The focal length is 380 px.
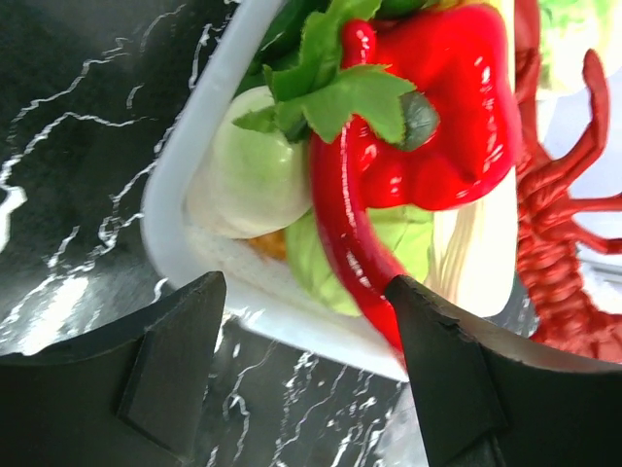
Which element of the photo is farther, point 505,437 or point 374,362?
point 374,362

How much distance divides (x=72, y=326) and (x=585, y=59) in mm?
334

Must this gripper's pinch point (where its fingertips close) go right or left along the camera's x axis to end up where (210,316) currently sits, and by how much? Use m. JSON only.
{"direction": "left", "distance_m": 0.033}

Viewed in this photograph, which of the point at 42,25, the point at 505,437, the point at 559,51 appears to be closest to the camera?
the point at 505,437

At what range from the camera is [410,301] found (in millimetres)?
125

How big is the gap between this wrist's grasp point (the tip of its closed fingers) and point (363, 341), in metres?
0.086

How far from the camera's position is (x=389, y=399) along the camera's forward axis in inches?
16.53

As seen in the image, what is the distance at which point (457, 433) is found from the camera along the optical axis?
8.5 cm

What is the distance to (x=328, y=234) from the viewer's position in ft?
0.469

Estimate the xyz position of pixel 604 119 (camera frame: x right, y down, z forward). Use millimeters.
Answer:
(177, -71, 227)

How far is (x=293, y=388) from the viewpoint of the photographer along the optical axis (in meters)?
0.329

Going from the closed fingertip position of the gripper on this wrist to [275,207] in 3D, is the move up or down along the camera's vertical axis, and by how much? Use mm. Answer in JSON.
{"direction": "up", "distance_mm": 31}

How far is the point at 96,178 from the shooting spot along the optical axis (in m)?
0.215

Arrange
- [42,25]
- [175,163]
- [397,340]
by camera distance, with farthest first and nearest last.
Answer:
1. [42,25]
2. [397,340]
3. [175,163]

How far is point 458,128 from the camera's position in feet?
0.414

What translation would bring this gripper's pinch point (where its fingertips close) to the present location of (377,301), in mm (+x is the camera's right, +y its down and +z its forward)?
(28, 6, 2)

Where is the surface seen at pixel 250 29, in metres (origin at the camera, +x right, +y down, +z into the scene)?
(-0.025, -0.083, 0.150)

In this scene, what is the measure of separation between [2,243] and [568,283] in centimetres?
33.9

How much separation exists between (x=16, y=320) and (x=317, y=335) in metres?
0.162

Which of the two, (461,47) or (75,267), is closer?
(461,47)

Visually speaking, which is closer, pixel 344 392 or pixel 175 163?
pixel 175 163

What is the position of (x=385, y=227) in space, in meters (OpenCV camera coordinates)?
(0.036, -0.005, 0.185)

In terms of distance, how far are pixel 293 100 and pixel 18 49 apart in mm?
163

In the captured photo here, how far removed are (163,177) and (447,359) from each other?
11.1 centimetres

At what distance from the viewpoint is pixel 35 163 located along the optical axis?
197 mm

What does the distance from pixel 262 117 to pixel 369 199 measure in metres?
0.052

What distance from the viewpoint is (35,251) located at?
0.202m
